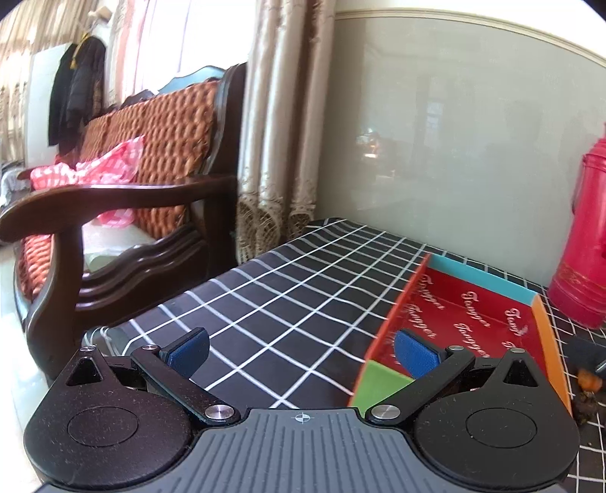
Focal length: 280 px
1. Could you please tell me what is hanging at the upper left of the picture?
A dark jacket
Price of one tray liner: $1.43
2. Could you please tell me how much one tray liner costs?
$1.43
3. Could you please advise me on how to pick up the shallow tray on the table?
Grip one of its raised side walls gently and keep it level as you lift.
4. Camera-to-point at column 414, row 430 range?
Roughly 0.052 m
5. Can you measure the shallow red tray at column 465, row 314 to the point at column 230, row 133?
Roughly 0.638 m
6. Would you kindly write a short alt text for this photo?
A robot gripper faces a table with a checked cloth in a room with a cushioned wooden bench.
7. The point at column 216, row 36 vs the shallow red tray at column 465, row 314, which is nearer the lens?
The shallow red tray at column 465, row 314
